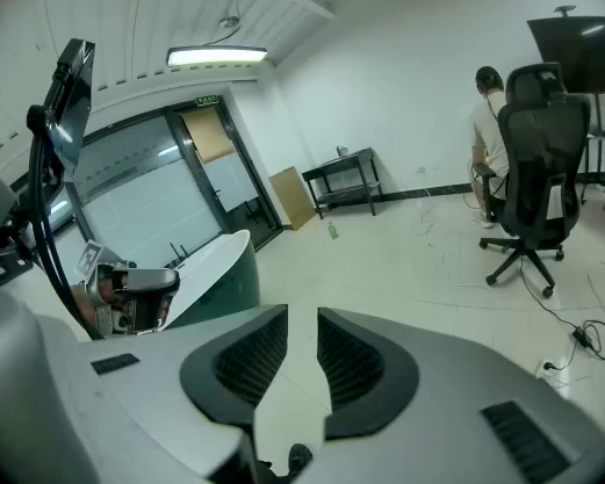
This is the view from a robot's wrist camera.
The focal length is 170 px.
**Question:** Find the depth of the point at (377, 106). Reply in plain English.
**Answer:** It's about 1.69 m away.

**Question:** Which is the closer of the two, the point at (436, 318) or the bottle at (332, 232)? Reply in plain English.
**Answer:** The point at (436, 318).

**Question:** What's the camera-distance offset of the point at (431, 163) beyond the point at (412, 267)? Reply in plain English.
**Answer:** The gap is 0.49 m.

**Question:** The point at (377, 106) and the bottle at (332, 232): distance? Reply in plain English.
**Answer:** Close to 1.70 m.

**Question:** How long would a straight line from the point at (412, 267) to the point at (431, 163) be? Reply in plain English.
**Answer:** ~1.45 m

**Question:** How far is it from the point at (314, 86) over to the point at (374, 185)? Reply in plain English.
**Answer:** Just about 1.69 m.

